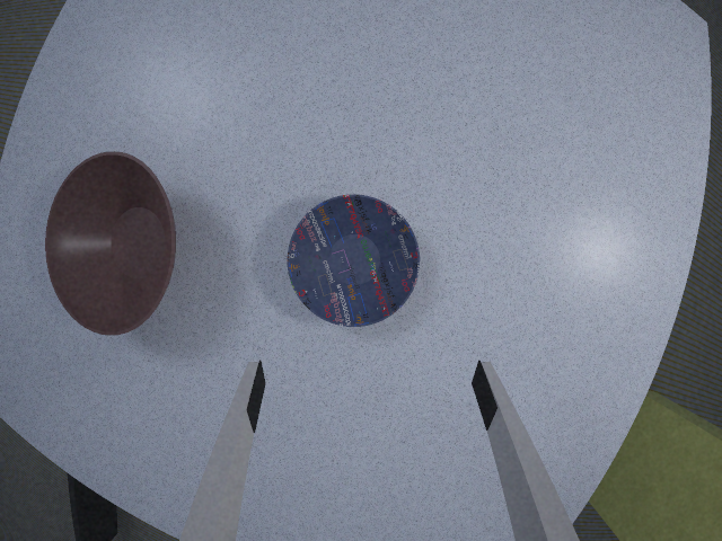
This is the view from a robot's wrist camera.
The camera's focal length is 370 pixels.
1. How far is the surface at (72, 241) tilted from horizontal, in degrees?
54°
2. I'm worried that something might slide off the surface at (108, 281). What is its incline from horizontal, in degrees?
50°
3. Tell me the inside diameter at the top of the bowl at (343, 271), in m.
0.106 meters
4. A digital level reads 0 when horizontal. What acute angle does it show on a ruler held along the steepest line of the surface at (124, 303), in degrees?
52°
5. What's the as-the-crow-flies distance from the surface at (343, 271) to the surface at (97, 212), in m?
0.264 meters
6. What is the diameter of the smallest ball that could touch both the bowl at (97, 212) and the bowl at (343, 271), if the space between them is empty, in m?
0.094 meters
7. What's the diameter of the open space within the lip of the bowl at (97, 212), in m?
0.160 meters
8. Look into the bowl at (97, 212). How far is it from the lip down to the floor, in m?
0.060 meters
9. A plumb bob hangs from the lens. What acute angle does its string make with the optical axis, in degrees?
4°
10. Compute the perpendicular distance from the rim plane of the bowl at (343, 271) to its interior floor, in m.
0.028 meters
